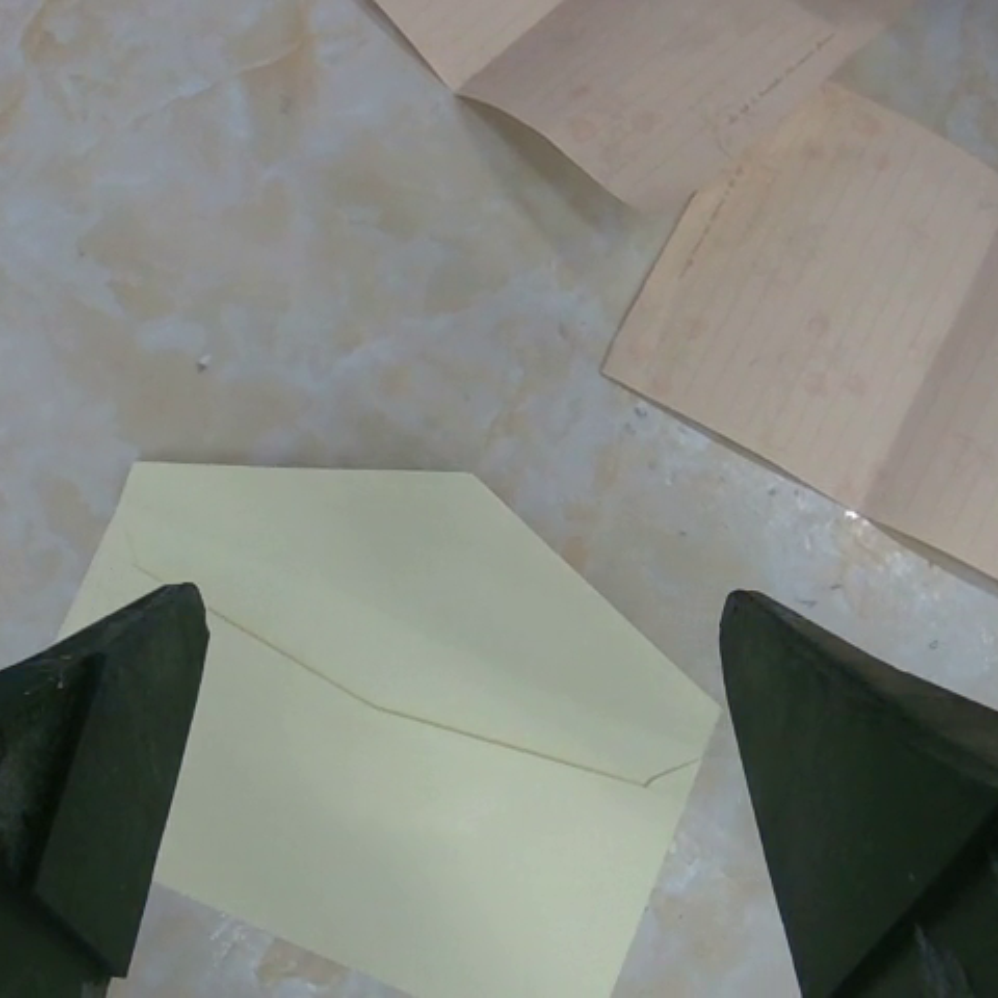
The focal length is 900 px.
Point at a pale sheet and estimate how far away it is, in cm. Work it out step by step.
Pixel: (450, 737)
Edges: (85, 580), (670, 835)
Span in pixels = sqrt((670 - 85)^2 + (835 - 580)^2) = 638 px
Real span ≈ 21.9 cm
Depth = focal length * real span / span in pixels = 900 * 21.9 / 638 = 30.9 cm
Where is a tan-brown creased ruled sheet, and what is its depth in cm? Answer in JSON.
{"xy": [951, 342], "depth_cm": 32.4}
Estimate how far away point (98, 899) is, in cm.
10.7
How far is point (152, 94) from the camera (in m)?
0.333
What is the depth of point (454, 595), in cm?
31.1
